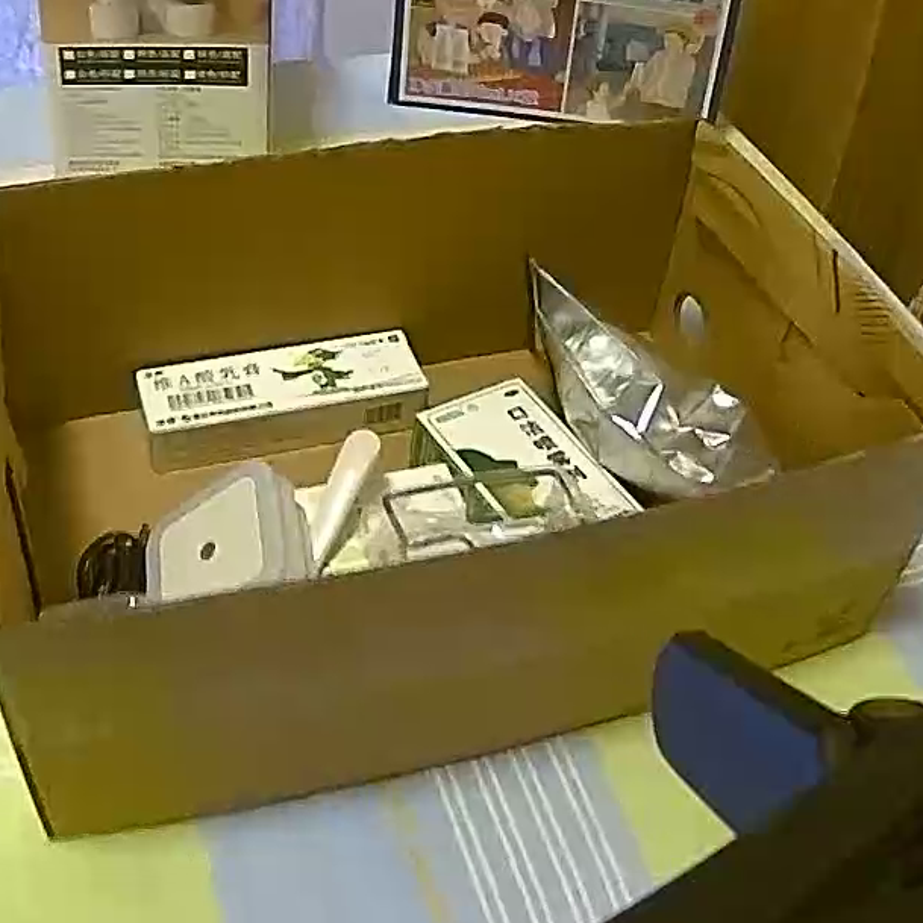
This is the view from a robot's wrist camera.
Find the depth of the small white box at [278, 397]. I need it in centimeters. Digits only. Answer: 46.0
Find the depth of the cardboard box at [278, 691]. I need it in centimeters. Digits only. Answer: 30.2
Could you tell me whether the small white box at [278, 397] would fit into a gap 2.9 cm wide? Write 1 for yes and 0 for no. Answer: 0
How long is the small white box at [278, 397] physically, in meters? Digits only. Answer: 0.118
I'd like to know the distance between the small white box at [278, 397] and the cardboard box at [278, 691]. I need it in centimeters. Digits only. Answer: 17.8
